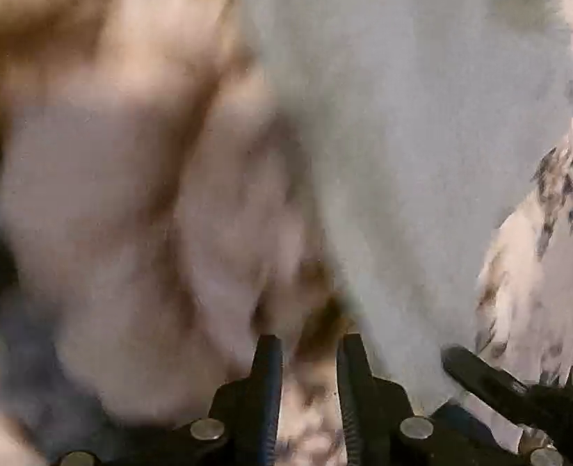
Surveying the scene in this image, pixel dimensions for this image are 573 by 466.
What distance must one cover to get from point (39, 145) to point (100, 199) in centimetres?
2.5

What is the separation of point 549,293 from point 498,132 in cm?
16.7

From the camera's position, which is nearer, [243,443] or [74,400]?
[243,443]

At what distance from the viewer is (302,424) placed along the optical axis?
176 mm

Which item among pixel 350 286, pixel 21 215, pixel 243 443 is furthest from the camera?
pixel 350 286

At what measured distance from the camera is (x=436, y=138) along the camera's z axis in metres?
0.213

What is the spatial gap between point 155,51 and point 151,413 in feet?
0.392

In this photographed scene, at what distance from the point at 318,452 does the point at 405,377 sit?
0.197 feet

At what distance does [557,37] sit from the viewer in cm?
29.2

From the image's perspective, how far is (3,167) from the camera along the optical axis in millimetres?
101

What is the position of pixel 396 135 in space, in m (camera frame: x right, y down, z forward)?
(0.052, -0.047, 0.197)

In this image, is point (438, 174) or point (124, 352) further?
point (438, 174)

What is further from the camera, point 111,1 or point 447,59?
point 447,59

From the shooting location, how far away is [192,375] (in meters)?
0.143

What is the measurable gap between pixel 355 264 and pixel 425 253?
0.044 m

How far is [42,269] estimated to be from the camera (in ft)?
0.363

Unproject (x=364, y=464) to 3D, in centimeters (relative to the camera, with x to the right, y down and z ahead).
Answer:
(1.5, 4.5, 7.4)

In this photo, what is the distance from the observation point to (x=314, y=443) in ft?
0.597

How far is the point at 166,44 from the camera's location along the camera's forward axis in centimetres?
12.3

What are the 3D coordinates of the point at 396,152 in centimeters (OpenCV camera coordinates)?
(5.2, -3.8, 19.8)

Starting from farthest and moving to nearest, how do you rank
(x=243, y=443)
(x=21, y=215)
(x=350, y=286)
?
(x=350, y=286), (x=21, y=215), (x=243, y=443)

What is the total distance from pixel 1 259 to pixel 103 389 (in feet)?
0.173

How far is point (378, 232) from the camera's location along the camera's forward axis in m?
0.199
